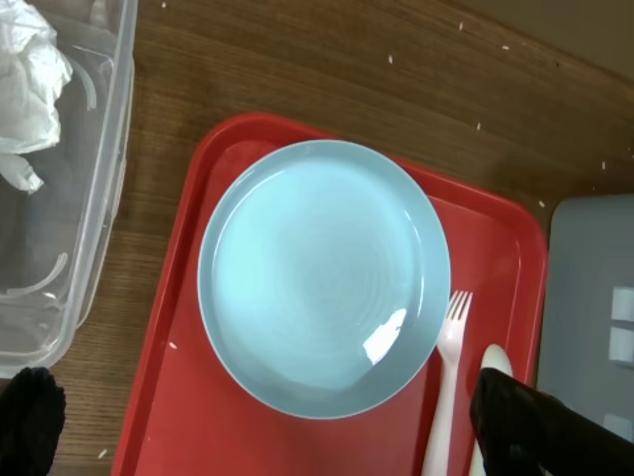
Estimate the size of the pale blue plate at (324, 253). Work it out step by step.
Actual size ≈ 18.6 cm
Opposite edges: (324, 140), (324, 418)
Apparent size = 418 - 140 = 278 px
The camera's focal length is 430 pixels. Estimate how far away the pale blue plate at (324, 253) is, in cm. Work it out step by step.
Depth = focal length * actual size / apparent size = 430 * 18.6 / 278 = 28.8 cm
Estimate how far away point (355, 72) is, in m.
0.33
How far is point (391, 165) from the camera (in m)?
0.30
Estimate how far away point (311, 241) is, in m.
0.30
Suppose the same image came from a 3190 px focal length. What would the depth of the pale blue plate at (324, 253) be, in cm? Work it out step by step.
Depth = focal length * actual size / apparent size = 3190 * 18.6 / 278 = 213.4 cm
